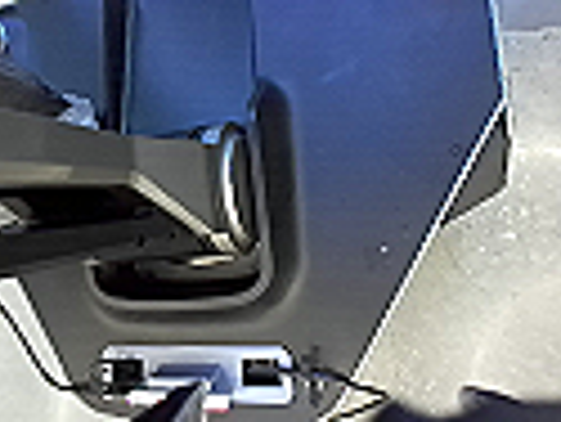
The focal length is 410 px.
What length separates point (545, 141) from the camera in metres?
0.606

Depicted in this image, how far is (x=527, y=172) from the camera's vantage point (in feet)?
1.982

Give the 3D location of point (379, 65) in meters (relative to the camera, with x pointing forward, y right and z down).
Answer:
(0.383, 0.093, -0.138)

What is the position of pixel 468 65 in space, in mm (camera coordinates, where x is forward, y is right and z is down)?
(364, 169, -131)

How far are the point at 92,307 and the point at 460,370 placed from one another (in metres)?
0.538

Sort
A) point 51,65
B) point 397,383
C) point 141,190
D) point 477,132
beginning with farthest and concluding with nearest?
point 397,383 > point 51,65 > point 477,132 > point 141,190

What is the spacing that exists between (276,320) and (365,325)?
8.4 cm

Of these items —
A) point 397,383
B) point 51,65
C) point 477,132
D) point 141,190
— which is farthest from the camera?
point 397,383

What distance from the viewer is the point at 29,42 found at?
1.697 feet

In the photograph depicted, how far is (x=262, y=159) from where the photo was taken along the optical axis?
1.305 feet

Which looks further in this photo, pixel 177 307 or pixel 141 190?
pixel 177 307

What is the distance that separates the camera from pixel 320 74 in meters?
0.394

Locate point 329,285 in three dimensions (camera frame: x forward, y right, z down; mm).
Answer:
(378, 46, 69)

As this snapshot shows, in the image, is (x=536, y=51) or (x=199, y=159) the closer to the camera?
(x=199, y=159)

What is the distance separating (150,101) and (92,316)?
10.31 inches

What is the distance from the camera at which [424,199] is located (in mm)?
364

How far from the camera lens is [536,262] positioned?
61.6cm

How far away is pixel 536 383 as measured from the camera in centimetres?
59.4

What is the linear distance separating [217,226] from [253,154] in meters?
0.083

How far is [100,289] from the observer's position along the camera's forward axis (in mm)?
443

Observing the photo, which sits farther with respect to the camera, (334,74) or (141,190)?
(334,74)

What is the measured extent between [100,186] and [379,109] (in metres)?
0.254
